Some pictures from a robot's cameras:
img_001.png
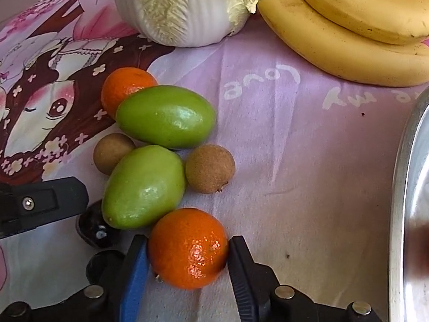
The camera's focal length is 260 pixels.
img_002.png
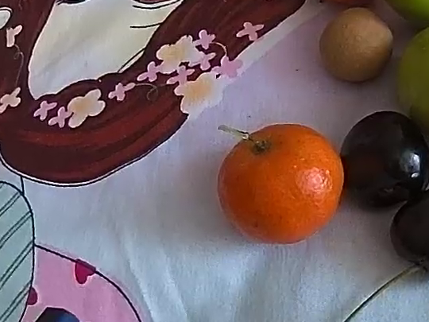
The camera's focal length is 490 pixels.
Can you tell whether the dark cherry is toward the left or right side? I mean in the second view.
right
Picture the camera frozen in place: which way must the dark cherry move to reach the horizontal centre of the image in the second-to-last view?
right
